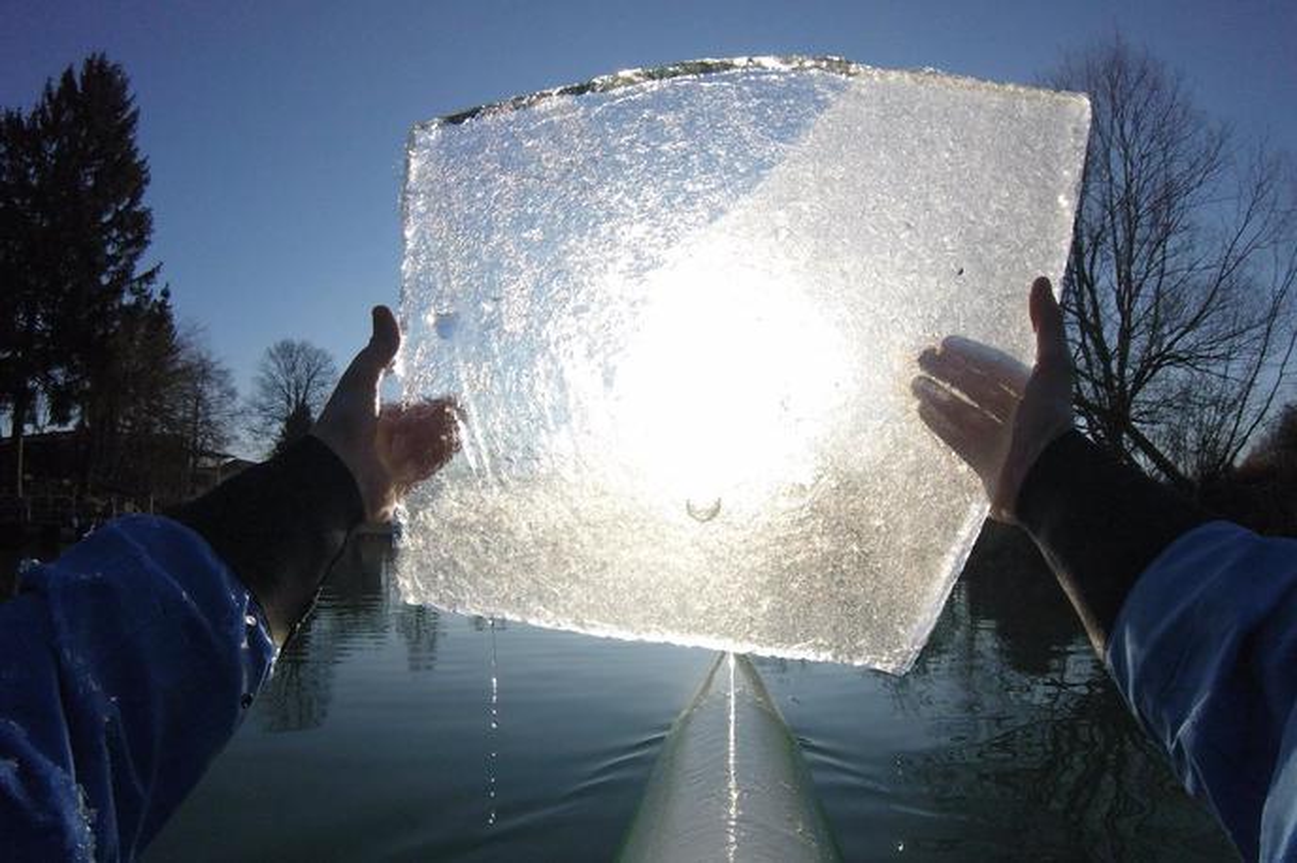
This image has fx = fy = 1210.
Distance (pixel x=988, y=196, the ice block at x=719, y=347) (cm): 18.1
depth to pixel x=526, y=319 (cm): 75.2
distance from pixel x=903, y=255 to pixel x=526, y=319 (cm): 23.3
